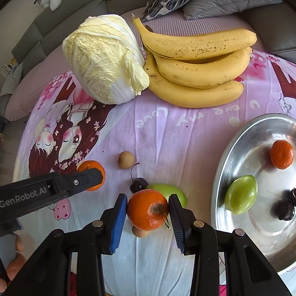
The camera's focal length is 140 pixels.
I'm wondering how far the orange seen at column 147, row 209 is from the green plum seen at column 240, row 197. [inches] A rough figure will do.
Answer:
4 in
When you look at this photo, can you tell me which of the two, the orange seen at column 147, row 209 or the cabbage seen at column 107, row 61, is positioned farther away from the camera that took it?
Answer:
the cabbage
For the log: distance between the metal bowl seen at column 230, row 159 and the cabbage seen at column 107, row 61? [inches] A rough figure will do.
Answer:
8 in
distance from camera to the green plum seen at column 240, row 197? [inches] A rough figure will do.
Answer:
5 in
